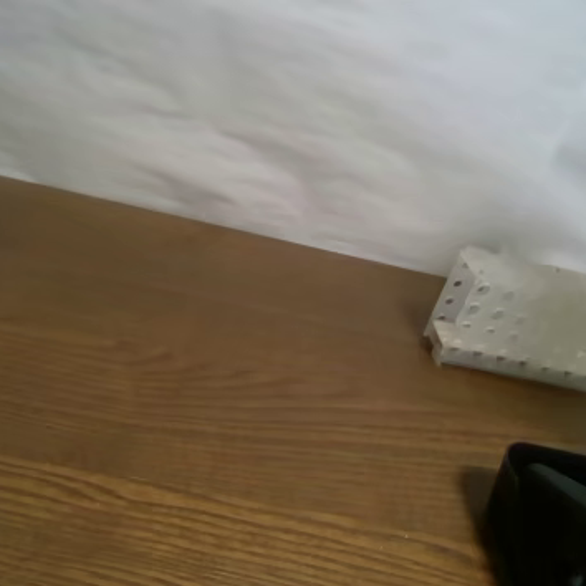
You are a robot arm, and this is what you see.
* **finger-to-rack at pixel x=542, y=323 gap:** 17.7in
